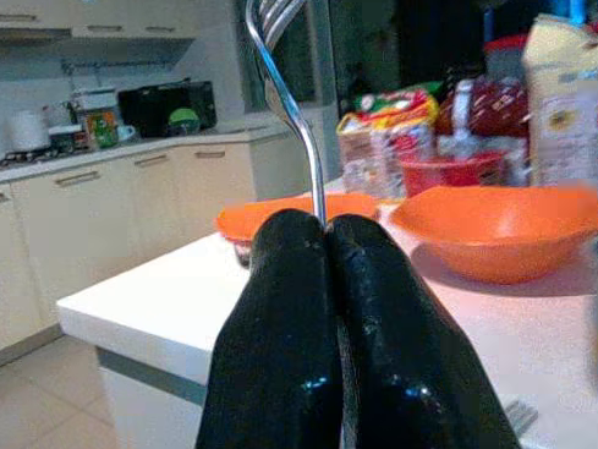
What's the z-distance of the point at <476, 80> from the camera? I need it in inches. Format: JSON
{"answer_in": 25.9}
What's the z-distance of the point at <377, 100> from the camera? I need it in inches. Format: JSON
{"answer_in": 32.3}
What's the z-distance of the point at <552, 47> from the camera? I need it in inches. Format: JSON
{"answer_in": 21.0}
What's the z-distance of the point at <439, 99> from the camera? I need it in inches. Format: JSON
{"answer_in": 31.1}
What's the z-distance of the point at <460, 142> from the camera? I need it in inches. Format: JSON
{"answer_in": 26.3}
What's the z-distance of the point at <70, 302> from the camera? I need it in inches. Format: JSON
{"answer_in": 20.2}
